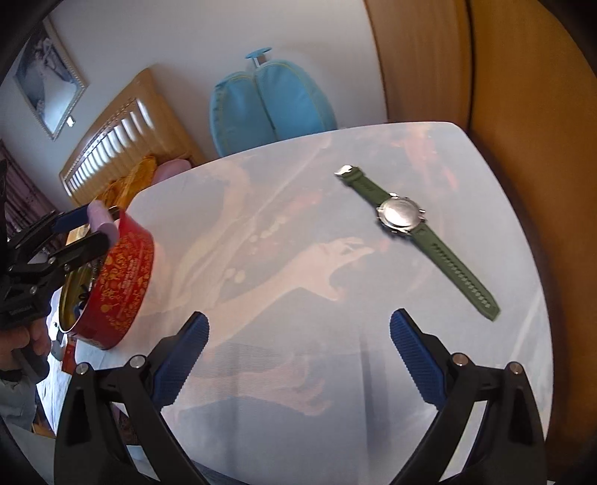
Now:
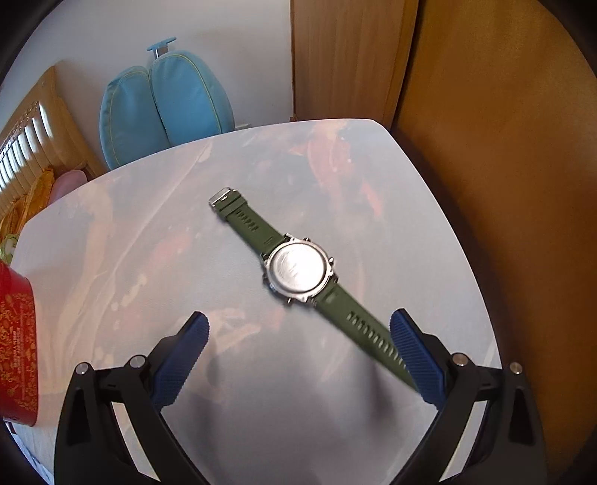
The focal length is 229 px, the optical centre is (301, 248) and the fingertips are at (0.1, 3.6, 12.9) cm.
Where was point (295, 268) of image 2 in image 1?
[398, 213]
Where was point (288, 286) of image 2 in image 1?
[393, 223]
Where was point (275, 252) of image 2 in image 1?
[385, 204]
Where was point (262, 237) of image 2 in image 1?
[376, 195]
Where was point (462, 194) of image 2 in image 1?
[517, 178]
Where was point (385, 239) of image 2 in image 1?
[459, 203]
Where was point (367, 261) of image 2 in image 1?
[445, 215]
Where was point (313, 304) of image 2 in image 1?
[410, 237]
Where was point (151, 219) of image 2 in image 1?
[287, 183]
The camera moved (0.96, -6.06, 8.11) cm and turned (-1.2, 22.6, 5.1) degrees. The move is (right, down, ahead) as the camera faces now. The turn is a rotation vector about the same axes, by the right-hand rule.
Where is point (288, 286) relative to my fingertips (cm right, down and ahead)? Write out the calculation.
Same point in image 1: (393, 223)
Lens distortion: small
With the camera's turn undone = (393, 223) rotated by (1.2, -22.6, -5.1) degrees = (296, 216)
Disparity in y = 216 − 286 = -70 px
Pixels from centre = 216 − 248 = -32 px
Depth = (focal length × move down − pixels from centre × move ahead) / disparity = (229 × (-6.06) − (-32) × 8.11) / (-70) = (-1387.74 − (-259.52)) / (-70) = -1128.22 / (-70) = 16.1 cm
Right of the camera = (x − centre x) × depth / focal length = (288 − 301) × 16.1 / 229 = -0.9 cm
Down from the camera = (y − centre y) × depth / focal length = (286 − 248) × 16.1 / 229 = 2.7 cm
Offset = (right, down, depth) − fingertips = (-0.9, 2.7, 16.1) − (0.1, 3.6, 12.9) = (-1.0, -0.9, 3.2) cm
Between the fingers? no
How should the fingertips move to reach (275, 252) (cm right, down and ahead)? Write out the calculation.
Same point in image 1: (385, 204)
Lens distortion: too large to triangulate
Estimated depth ≈ 16.5 cm
Right of the camera = (x − centre x) × depth / focal length = (275 − 301) × 16.5 / 229 = -1.9 cm
Down from the camera = (y − centre y) × depth / focal length = (252 − 248) × 16.5 / 229 = 0.3 cm
Offset = (right, down, depth) − fingertips = (-1.9, 0.3, 16.5) − (0.1, 3.6, 12.9) = (-2.0, -3.3, 3.6) cm
Between the fingers? no
